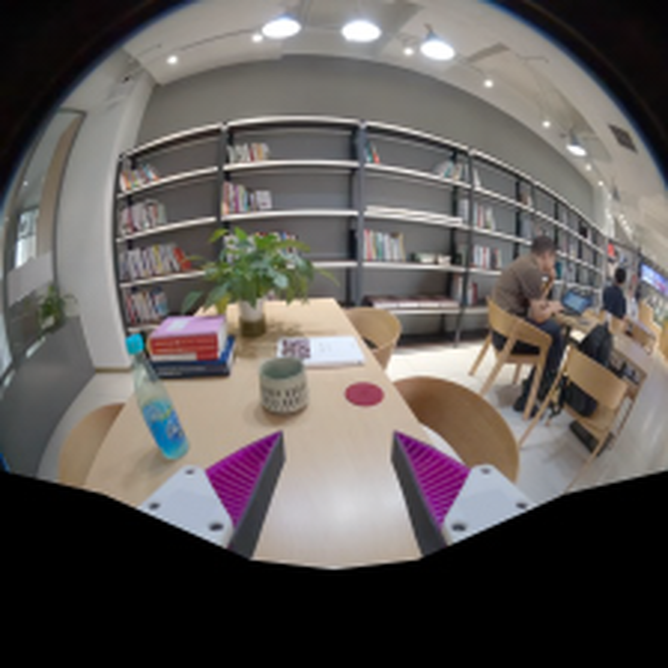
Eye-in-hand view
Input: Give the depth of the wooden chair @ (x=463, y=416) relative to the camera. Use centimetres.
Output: about 60.0 cm
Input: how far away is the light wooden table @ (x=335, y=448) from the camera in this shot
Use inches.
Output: about 16.9 in
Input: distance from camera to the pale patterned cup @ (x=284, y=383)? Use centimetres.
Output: about 47.7 cm
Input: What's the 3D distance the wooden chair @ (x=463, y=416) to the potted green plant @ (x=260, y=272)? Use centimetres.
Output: about 68.1 cm
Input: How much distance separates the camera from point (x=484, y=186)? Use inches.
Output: about 83.5 in
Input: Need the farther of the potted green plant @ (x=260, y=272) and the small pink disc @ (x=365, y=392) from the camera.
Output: the potted green plant
